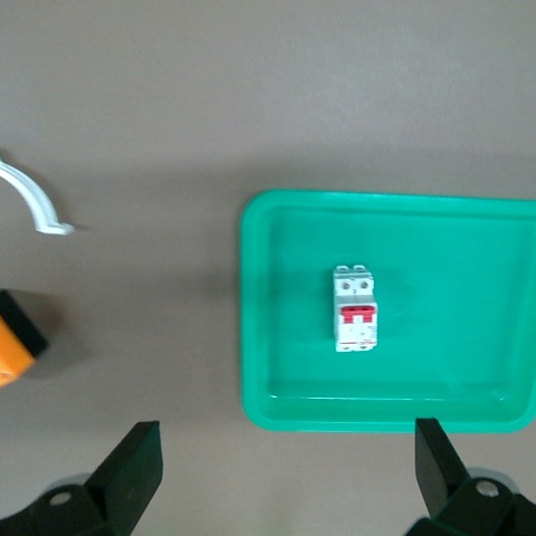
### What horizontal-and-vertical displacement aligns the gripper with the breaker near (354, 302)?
Right: 1.9 inches; up: 0.1 inches.

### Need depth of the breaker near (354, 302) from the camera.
15.6 inches.

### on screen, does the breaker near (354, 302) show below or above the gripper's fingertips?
Above.

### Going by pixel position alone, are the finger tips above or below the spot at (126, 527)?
Above.

